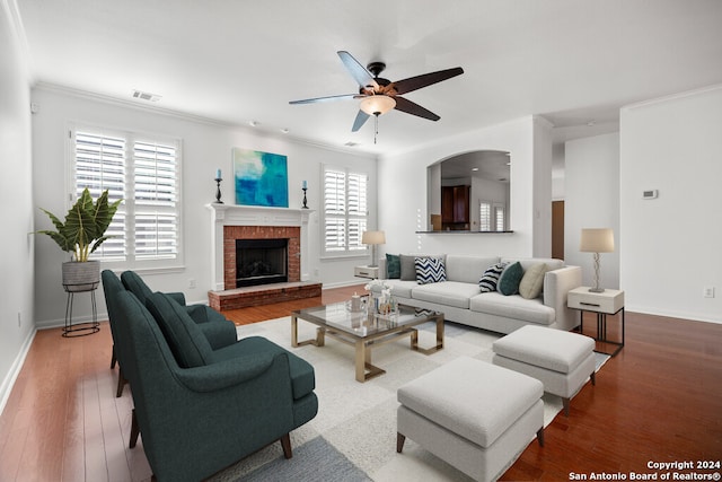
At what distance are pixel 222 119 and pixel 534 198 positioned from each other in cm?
514

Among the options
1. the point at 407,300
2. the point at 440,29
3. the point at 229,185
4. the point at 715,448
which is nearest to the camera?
the point at 715,448

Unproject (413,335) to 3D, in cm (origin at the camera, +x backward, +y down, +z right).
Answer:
(-339, 96, 53)

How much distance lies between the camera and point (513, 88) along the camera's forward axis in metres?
4.24

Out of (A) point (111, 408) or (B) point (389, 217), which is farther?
(B) point (389, 217)

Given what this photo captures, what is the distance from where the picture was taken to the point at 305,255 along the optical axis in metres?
6.52

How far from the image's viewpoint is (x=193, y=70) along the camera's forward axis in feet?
12.2

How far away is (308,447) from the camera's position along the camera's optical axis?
1.86 m

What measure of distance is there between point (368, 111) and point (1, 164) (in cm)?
298

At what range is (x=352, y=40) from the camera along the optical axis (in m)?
3.12

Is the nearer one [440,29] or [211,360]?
[211,360]

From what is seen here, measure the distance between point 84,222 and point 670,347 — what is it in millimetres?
6461

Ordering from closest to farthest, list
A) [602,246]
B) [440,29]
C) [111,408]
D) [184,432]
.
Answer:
[184,432], [111,408], [440,29], [602,246]

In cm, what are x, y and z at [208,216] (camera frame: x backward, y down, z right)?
(-545, -40, -249)

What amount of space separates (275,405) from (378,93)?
2811mm

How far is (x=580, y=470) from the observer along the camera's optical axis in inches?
66.2

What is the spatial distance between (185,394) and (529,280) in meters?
3.52

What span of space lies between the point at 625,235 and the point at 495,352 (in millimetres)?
3859

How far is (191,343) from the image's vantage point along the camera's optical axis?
1.53m

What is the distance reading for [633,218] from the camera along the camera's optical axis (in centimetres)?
488

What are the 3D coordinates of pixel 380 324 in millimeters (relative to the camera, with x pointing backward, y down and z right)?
(-3092, 771, 182)

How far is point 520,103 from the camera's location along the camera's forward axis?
15.5 feet
